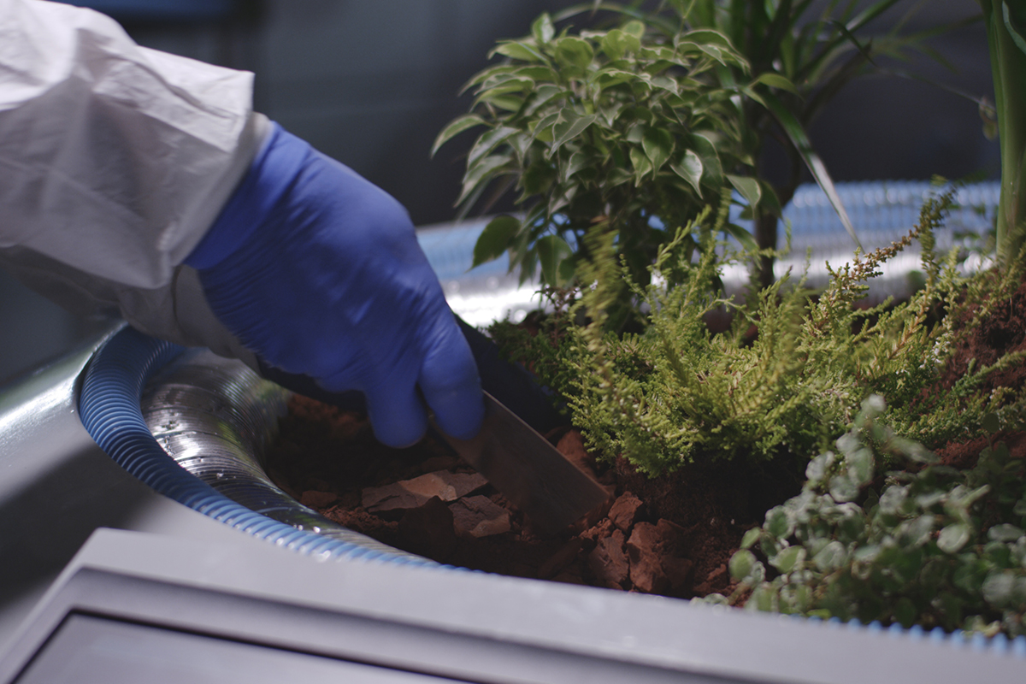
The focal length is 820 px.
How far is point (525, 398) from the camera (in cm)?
41.7
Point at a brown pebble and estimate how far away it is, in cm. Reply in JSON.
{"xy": [421, 492], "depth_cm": 37.0}
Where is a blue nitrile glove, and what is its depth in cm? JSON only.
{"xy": [339, 291], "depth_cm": 35.8}
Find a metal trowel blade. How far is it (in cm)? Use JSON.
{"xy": [528, 469], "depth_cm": 34.1}
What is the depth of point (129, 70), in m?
0.317
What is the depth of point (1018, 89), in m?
0.381
